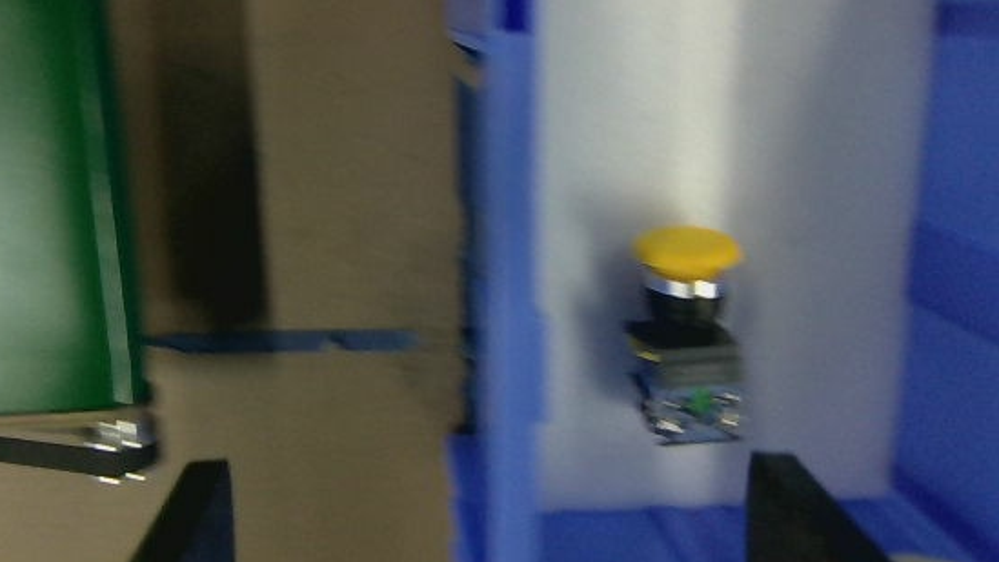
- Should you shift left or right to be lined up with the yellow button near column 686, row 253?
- Right.
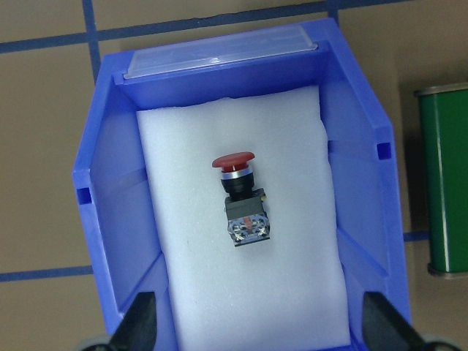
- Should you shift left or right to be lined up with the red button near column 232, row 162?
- Left.
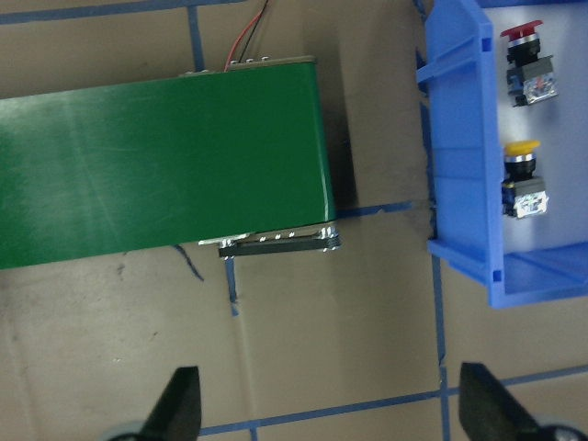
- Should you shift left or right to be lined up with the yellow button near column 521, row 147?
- Right.
